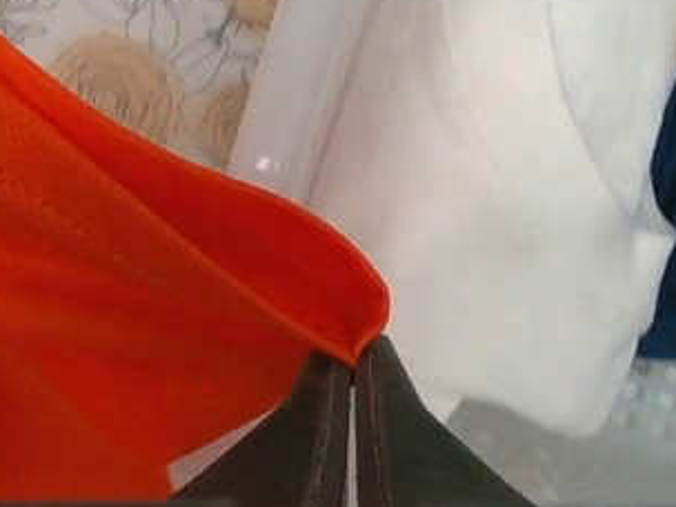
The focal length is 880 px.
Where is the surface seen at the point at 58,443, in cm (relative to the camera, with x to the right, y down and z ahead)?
(-5.6, 3.8, 17.6)

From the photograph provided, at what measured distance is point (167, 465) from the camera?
0.555ft

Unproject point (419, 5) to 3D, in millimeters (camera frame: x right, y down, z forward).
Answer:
(20, -61, 212)

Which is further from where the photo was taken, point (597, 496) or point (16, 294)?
point (597, 496)

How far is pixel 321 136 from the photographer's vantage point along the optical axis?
0.631 ft

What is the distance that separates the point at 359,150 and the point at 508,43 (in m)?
0.045

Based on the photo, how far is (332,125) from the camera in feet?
0.691

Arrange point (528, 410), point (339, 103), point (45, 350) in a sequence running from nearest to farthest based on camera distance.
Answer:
point (45, 350) → point (339, 103) → point (528, 410)

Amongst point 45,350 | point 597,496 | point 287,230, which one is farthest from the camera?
point 597,496

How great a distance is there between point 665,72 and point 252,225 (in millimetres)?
146

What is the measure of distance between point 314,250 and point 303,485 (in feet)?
0.206

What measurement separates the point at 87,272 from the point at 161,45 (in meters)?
0.129

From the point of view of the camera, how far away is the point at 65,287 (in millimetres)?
155

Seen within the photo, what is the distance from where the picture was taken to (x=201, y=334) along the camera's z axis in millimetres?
152

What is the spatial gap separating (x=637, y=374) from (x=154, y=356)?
199 millimetres

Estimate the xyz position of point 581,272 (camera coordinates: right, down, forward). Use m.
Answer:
(0.064, 0.005, 0.230)

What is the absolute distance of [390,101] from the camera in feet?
0.691

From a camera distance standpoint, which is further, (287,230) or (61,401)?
(61,401)

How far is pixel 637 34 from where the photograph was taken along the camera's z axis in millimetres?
226

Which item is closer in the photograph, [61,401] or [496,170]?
[61,401]

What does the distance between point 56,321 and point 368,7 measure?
0.101 m

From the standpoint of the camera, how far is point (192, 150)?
265mm

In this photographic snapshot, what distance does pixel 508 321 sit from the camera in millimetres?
223
